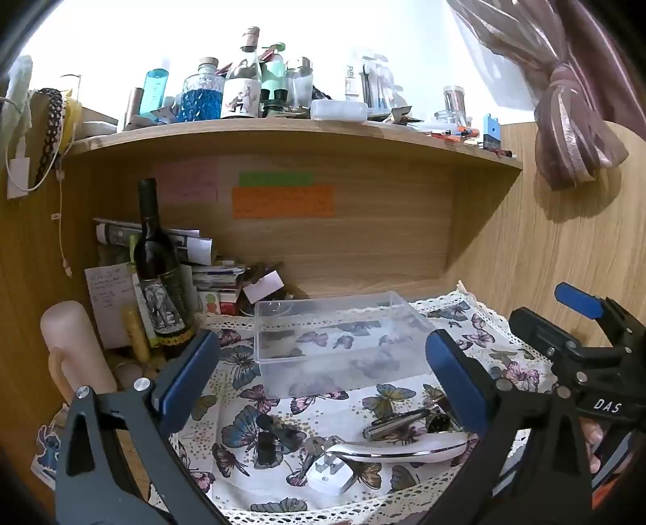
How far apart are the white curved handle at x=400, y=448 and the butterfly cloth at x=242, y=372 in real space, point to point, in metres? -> 0.243 m.
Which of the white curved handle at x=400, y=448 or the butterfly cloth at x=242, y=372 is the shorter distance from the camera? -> The white curved handle.
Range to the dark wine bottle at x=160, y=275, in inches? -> 11.1 in.
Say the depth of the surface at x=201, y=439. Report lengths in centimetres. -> 20.1 cm.
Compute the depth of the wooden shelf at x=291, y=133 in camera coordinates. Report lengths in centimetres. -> 26.7 cm.
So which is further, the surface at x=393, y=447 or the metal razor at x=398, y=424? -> The metal razor at x=398, y=424.
